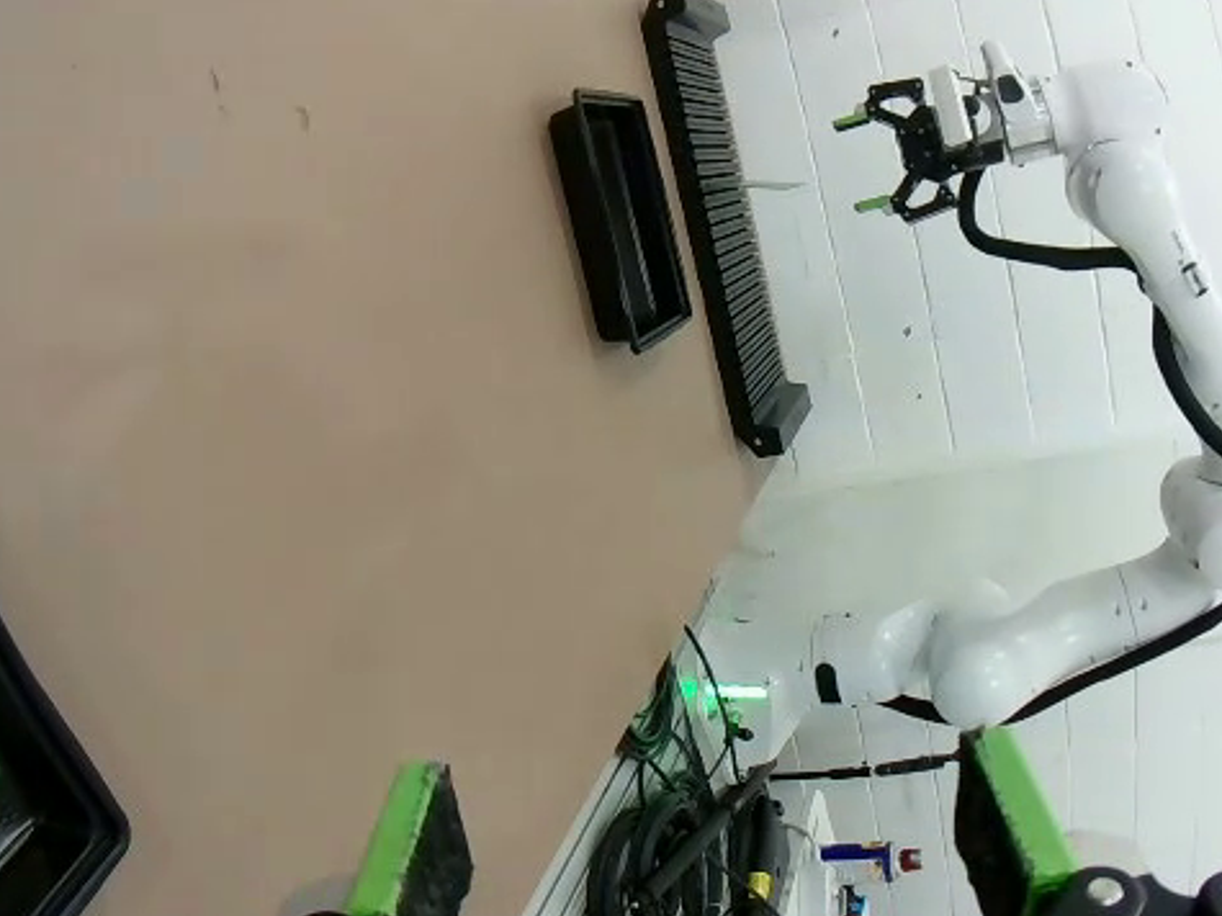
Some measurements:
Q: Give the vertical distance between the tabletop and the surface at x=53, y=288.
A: 0.0 cm
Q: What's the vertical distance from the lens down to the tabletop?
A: 26.1 cm
